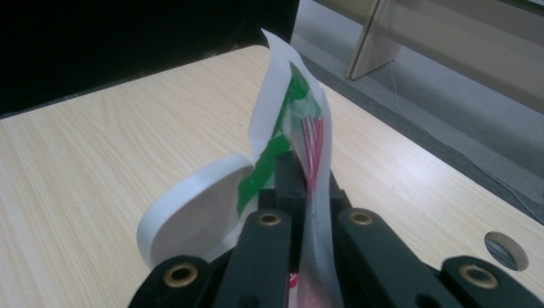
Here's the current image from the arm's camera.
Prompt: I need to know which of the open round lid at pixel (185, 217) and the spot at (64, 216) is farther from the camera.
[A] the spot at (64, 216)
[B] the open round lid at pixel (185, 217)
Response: A

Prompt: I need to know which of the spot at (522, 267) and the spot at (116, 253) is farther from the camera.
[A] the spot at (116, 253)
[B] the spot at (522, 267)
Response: B

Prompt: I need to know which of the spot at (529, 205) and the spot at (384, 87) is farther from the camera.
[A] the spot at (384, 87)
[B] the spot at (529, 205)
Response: A

